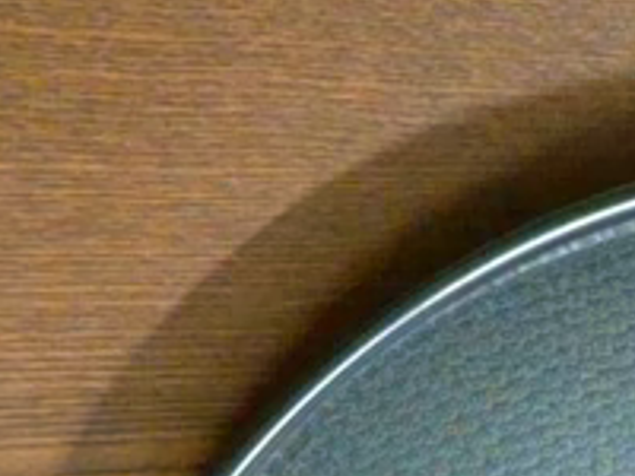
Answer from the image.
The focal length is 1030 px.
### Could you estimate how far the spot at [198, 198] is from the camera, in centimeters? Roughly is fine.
Approximately 24cm.

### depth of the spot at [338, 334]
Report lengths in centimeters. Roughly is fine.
The depth is 25cm.

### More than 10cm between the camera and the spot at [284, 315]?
Yes.

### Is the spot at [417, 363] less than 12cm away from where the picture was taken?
No.

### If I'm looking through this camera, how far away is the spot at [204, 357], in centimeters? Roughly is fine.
That's 25cm.

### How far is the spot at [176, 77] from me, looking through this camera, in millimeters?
The depth is 232mm.

